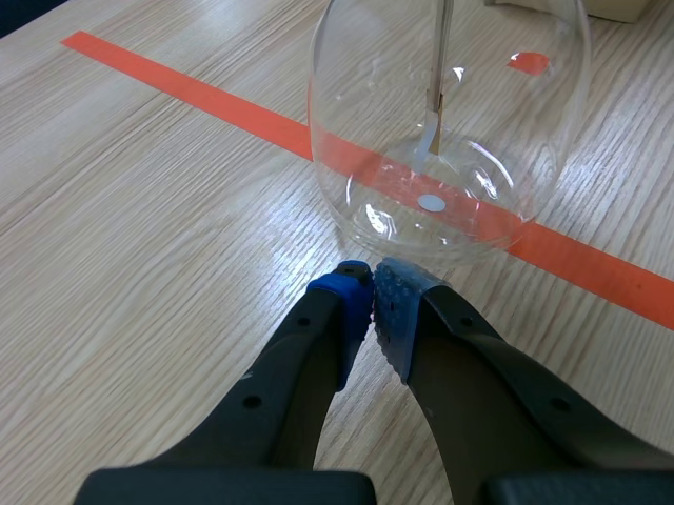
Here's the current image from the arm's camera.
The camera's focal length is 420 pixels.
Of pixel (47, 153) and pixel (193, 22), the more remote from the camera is pixel (193, 22).
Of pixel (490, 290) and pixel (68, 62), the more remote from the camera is pixel (68, 62).
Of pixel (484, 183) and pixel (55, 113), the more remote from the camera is pixel (55, 113).
